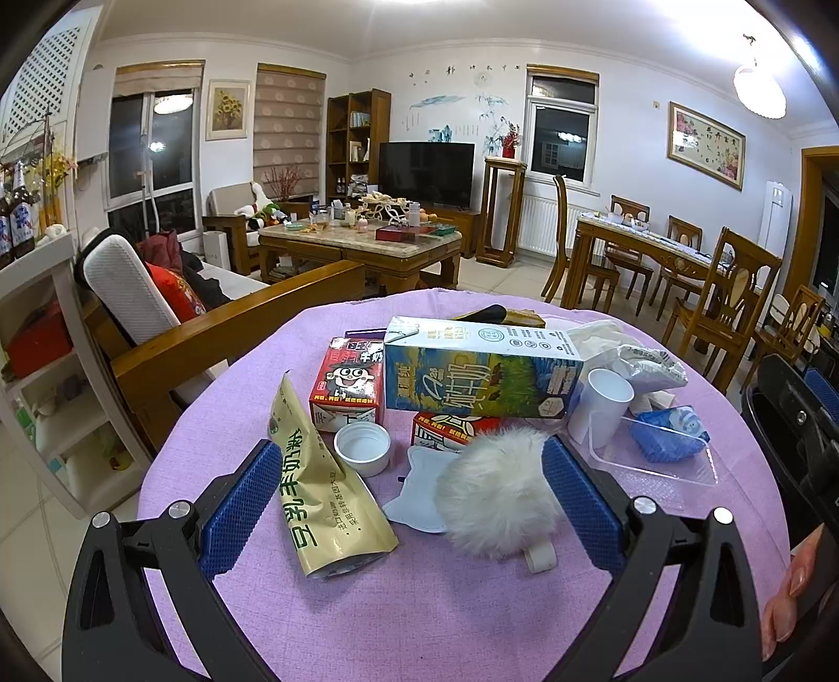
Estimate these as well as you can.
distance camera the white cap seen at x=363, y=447 It's about 8.1in away.
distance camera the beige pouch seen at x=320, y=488 It's about 6.5in away.
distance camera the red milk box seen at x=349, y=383 It's about 9.0in away.
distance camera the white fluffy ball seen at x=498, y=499 It's about 5.2in away.
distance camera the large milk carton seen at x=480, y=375 It's about 7.3in away.
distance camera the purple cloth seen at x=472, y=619 It's about 4.5in away.
